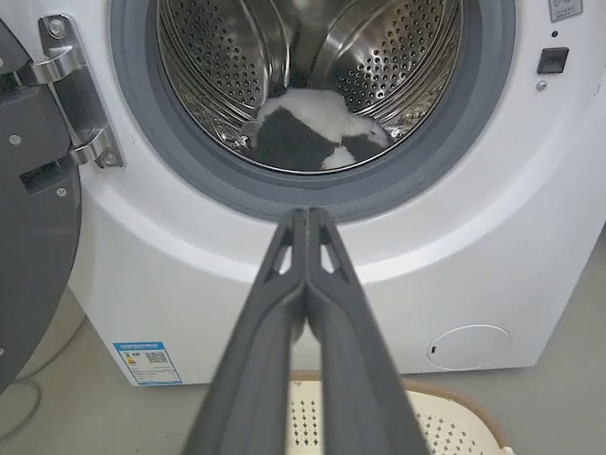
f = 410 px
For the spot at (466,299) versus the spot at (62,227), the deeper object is the spot at (466,299).
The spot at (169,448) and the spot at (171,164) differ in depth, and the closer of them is the spot at (171,164).
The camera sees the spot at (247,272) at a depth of 489 mm.
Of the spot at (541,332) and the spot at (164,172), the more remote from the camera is the spot at (541,332).
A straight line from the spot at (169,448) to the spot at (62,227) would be 388 mm long.
